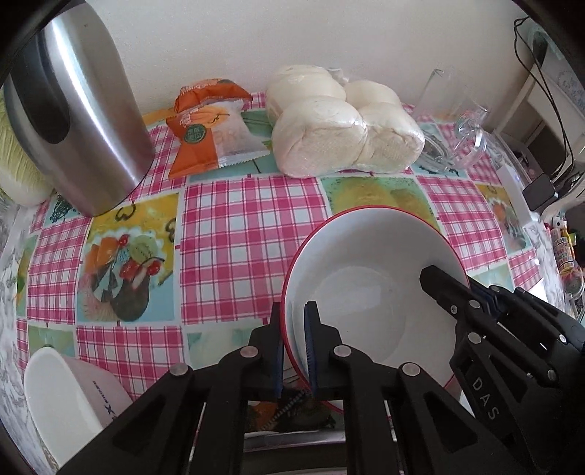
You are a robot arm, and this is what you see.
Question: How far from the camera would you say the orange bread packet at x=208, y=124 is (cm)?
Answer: 16.4 cm

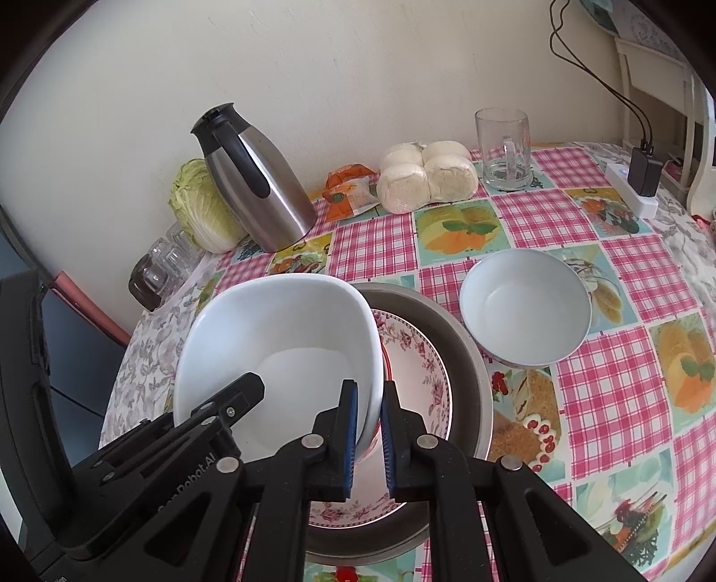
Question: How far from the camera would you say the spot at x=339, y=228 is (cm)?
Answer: 42.3 cm

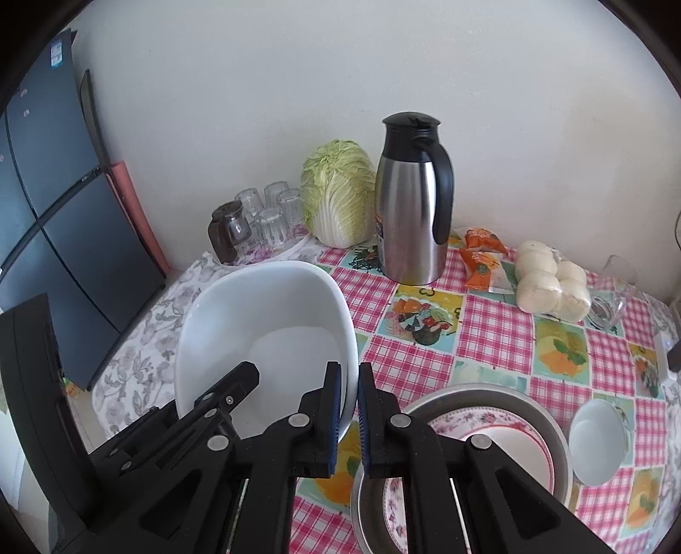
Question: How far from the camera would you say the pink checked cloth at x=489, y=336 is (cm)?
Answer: 34.3 cm

